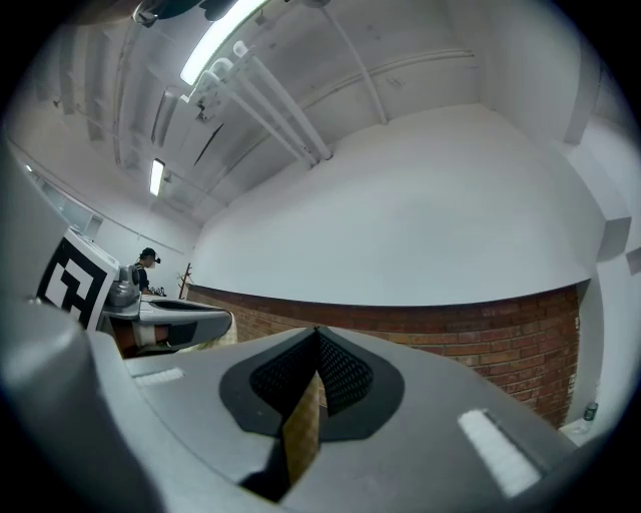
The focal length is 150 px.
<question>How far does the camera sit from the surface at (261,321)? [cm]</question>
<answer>Estimated at 126.6 centimeters.</answer>
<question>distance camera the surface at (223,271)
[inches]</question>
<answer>Looks like 70.3 inches.</answer>
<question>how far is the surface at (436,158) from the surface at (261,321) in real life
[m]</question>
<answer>I get 1.881 meters.</answer>
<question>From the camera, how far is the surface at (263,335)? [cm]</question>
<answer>Estimated at 119.5 centimeters.</answer>
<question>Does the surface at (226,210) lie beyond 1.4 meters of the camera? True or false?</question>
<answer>True.</answer>
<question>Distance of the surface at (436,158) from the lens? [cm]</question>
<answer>Depth: 77.1 centimeters.</answer>
